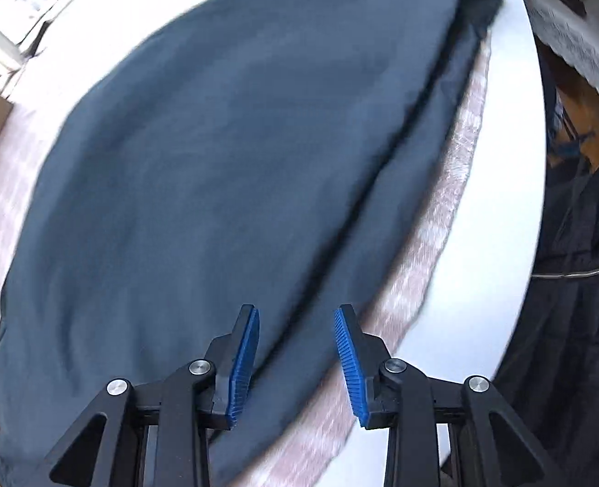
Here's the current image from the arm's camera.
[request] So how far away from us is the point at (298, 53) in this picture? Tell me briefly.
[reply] Its depth is about 21.5 cm.
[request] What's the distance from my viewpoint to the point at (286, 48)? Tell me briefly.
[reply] 21.7 cm, roughly.
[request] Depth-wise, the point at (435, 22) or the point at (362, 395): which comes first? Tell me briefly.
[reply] The closer one is the point at (362, 395).
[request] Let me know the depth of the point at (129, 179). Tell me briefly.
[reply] 20.9 cm or so.
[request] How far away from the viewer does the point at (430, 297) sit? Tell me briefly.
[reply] The depth is 18.9 cm.
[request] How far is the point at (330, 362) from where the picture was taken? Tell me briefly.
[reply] Depth: 17.6 cm.
